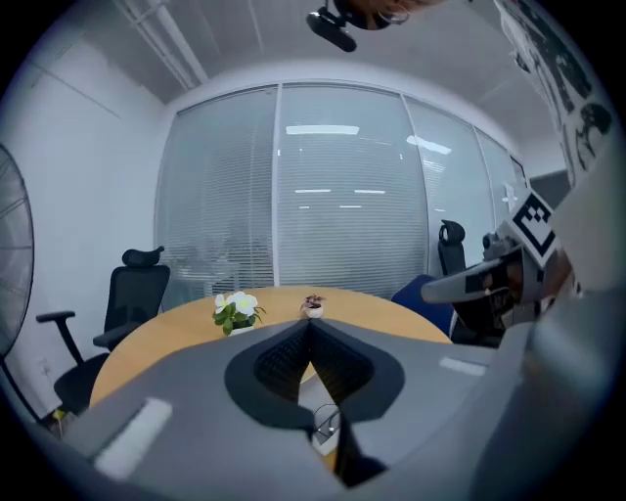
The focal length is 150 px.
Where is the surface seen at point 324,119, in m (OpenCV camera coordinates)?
(0.127, -0.966, 0.892)

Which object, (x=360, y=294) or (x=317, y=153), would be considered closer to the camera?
(x=360, y=294)

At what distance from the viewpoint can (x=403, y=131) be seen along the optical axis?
89.2 centimetres

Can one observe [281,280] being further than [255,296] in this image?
Yes

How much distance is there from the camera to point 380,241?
36.72 inches

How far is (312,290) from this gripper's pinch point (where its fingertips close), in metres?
0.742

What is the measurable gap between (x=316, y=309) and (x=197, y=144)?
1.495 m

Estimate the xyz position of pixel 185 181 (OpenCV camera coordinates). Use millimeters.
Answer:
(-966, -531, 907)

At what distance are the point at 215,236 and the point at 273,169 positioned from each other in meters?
0.605

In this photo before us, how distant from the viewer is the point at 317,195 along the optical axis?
91.8 centimetres

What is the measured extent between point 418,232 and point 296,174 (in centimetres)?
96.2

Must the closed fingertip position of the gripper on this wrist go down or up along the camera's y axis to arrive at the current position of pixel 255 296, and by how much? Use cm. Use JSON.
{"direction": "down", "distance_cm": 19.8}

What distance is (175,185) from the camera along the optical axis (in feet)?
2.971

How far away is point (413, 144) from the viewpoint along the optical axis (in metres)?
0.897

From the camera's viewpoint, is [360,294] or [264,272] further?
[264,272]

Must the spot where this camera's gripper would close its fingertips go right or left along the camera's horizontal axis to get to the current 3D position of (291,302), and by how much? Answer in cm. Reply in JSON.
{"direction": "left", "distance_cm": 7.9}

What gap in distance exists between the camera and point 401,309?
50.0 cm

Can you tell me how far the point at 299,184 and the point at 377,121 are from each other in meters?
0.847

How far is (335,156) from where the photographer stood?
906mm

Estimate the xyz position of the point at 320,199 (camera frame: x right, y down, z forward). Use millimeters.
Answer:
(84, -319, 920)

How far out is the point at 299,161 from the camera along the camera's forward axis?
2.978ft

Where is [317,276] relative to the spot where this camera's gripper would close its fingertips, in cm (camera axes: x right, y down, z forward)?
(5.7, 13.0, 83.1)

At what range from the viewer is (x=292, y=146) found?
0.902 metres

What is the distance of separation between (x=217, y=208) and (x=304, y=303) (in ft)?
2.918

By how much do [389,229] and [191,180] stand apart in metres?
1.524
